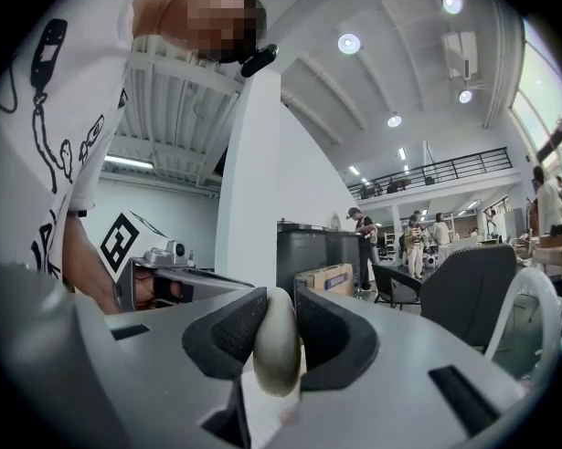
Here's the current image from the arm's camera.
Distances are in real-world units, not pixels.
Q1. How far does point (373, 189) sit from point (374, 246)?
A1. About 401.3 cm apart.

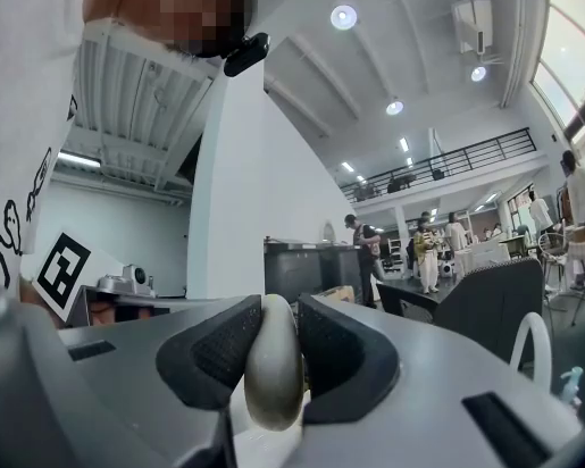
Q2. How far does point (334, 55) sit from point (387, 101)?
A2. About 232.2 cm apart.

